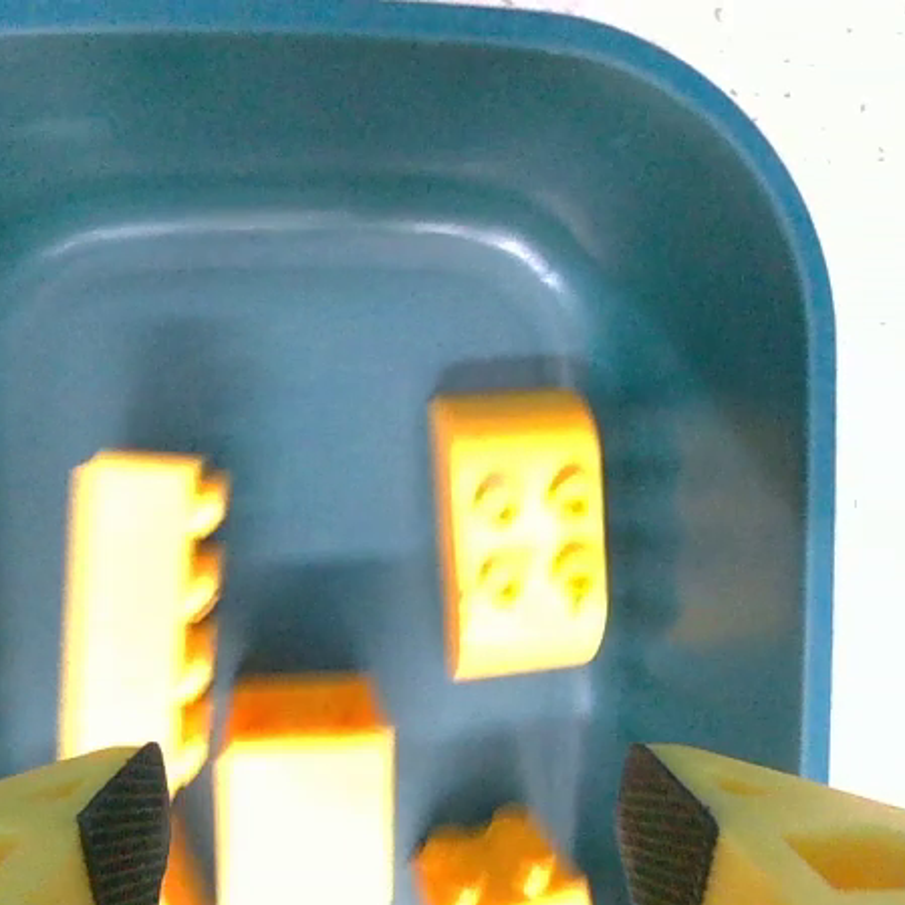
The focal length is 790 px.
Prompt: With the least rotation, the arm should get the dark teal tray seen at column 45, row 232 off the edge of the image. Should the camera yaw left or right?
Response: right

Prompt: Trimming one side off the image so that the dark teal tray seen at column 45, row 232 stays in, which side goes, the left or right?
Response: right

